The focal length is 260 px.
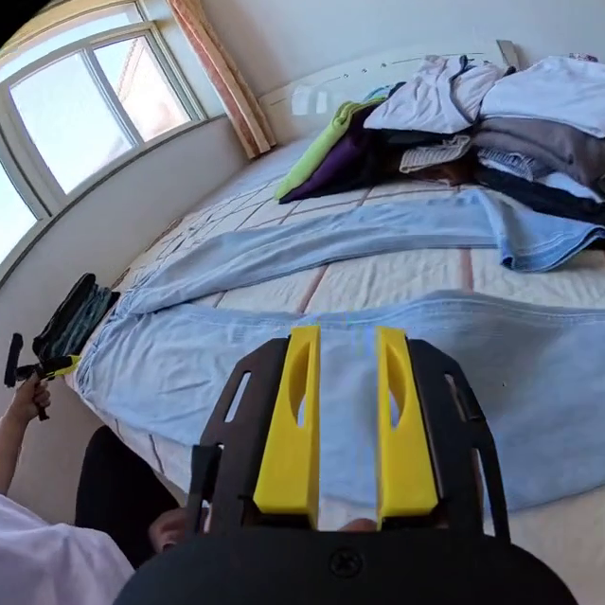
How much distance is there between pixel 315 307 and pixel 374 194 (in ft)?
1.010

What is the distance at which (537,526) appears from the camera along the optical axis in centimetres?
6.7

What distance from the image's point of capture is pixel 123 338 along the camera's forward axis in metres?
0.503

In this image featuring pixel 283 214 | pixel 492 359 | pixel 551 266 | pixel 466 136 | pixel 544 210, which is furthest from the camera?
pixel 283 214

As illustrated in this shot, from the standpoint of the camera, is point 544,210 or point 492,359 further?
point 544,210

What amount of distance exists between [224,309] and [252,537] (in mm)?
349

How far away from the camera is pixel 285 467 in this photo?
0.061 m

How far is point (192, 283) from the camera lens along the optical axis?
44.7cm

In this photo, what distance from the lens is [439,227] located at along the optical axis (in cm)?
31.3

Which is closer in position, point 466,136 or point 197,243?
point 466,136

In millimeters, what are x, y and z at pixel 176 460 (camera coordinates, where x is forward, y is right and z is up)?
(257, -156, -172)

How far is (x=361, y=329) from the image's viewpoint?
8.93 inches

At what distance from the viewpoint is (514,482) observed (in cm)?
9.2

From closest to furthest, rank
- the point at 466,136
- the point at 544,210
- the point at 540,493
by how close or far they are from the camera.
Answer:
the point at 540,493
the point at 544,210
the point at 466,136

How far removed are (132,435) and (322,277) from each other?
37.4 cm

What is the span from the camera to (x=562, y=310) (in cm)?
14.4

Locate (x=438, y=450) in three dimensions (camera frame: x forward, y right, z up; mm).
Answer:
(58, 37, -40)

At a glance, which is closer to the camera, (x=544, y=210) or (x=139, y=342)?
(x=544, y=210)

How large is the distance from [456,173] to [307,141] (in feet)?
4.733

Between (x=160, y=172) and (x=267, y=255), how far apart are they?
56.38 inches

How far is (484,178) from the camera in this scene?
1.154 feet

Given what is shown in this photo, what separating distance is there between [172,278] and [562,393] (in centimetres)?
61.3

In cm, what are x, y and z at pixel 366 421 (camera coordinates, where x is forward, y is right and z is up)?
(16.6, 4.4, -8.2)
